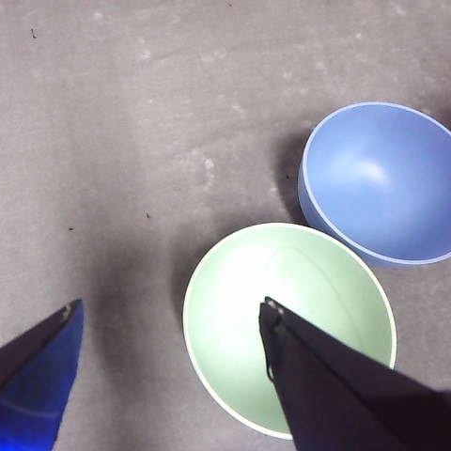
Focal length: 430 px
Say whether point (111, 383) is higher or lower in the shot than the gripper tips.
Lower.
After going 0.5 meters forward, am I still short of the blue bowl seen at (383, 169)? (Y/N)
N.
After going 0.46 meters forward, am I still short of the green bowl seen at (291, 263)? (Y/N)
N.
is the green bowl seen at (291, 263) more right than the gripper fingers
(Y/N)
Y.
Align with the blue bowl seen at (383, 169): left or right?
Right.
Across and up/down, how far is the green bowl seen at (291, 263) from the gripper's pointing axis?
Right: 0.101 meters; down: 0.084 meters.
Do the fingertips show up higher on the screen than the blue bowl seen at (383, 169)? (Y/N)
N.
